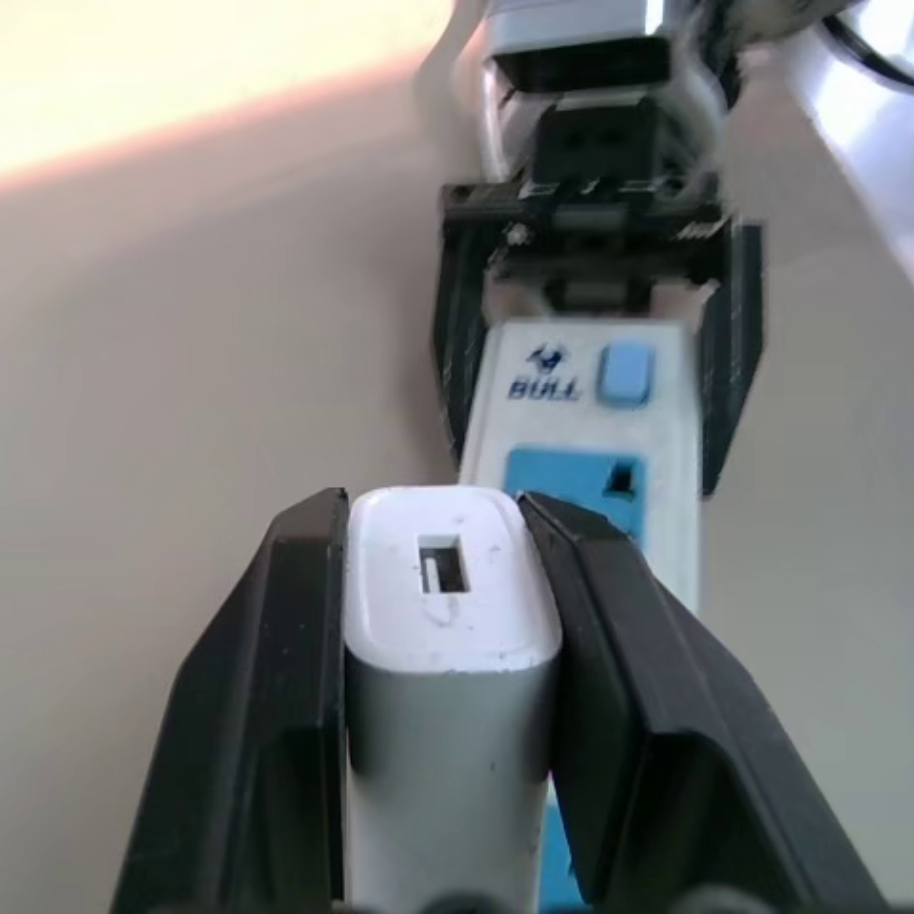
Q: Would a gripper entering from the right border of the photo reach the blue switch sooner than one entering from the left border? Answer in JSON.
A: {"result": "yes"}
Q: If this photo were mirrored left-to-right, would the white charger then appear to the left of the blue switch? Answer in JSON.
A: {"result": "no"}
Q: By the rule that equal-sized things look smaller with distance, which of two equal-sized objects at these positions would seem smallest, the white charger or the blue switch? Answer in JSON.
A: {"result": "the blue switch"}
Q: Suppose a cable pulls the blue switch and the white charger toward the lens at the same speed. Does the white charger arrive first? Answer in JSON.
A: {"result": "yes"}
